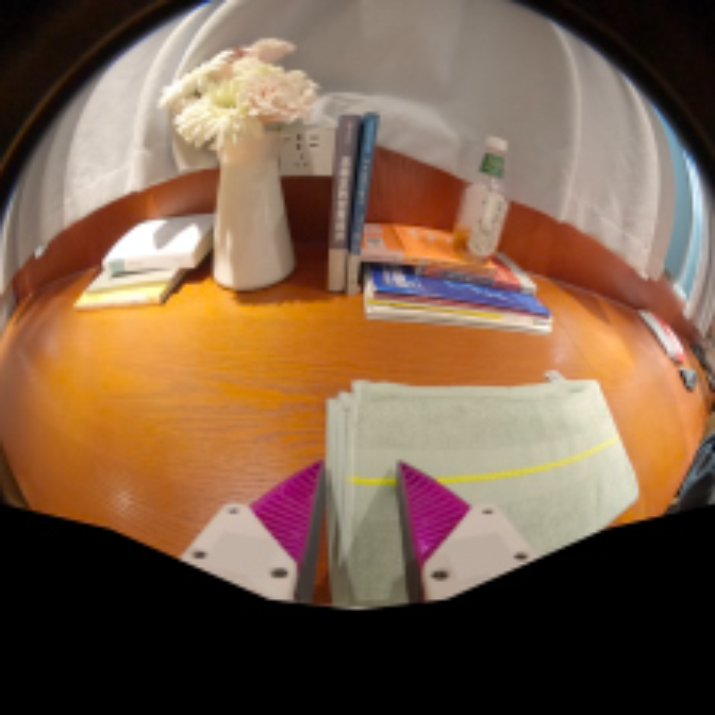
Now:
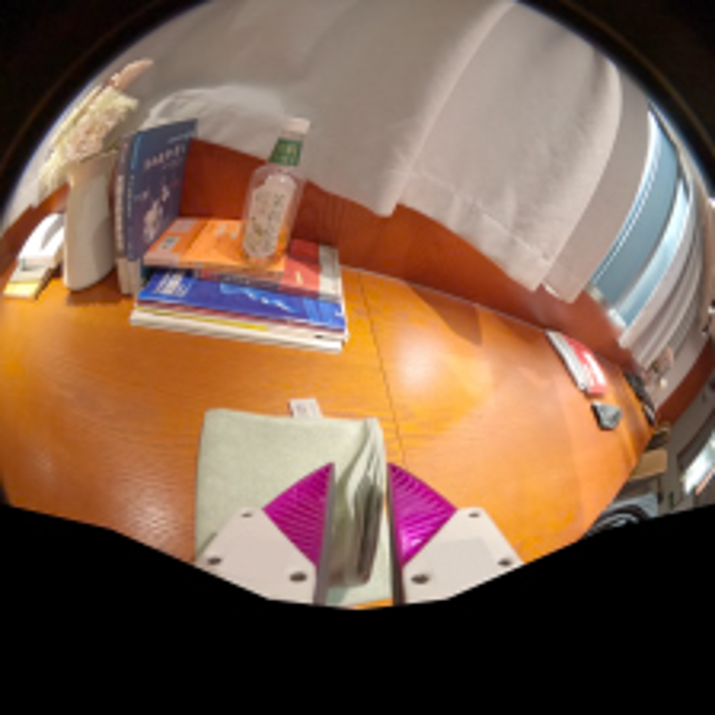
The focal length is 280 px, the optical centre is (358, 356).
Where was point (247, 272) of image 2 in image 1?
[467, 269]
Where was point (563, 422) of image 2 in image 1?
[667, 382]
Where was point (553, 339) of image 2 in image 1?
[645, 317]
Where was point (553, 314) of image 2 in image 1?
[639, 296]
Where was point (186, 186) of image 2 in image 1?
hidden
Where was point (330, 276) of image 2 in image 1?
[519, 273]
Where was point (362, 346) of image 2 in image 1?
[557, 329]
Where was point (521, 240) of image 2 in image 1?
[630, 235]
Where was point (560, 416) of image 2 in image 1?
[664, 378]
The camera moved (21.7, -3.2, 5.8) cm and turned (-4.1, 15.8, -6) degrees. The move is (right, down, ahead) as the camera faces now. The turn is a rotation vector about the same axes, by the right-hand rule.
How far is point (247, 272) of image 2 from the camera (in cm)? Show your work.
Same point in image 1: (467, 269)
Lens distortion: too large to triangulate
Depth ≈ 34.1 cm
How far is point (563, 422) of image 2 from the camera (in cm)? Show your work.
Same point in image 1: (667, 382)
Lens distortion: too large to triangulate
Depth ≈ 47.4 cm
